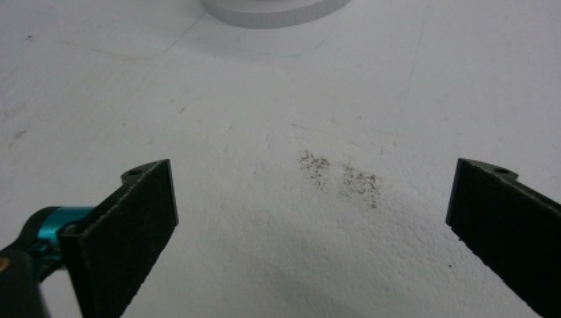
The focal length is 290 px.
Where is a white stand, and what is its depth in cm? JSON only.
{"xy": [248, 13], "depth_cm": 25.3}
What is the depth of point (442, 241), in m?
0.142
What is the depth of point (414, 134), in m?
0.178
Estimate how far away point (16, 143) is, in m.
0.212
